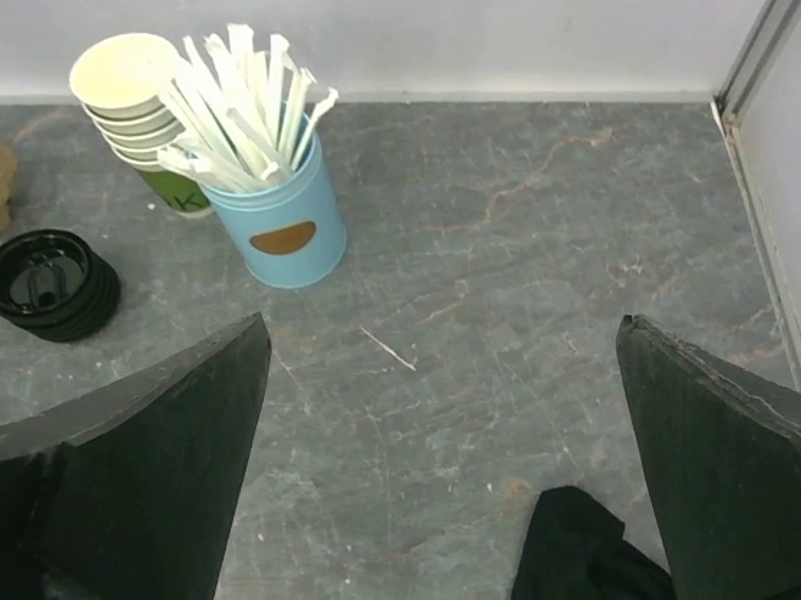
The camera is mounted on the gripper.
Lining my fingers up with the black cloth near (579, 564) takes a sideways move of 9.2 centimeters to the right.
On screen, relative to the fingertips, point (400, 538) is lower.
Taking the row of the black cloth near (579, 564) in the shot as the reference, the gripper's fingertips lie above it.
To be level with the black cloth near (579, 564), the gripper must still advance 2.3 centimeters.
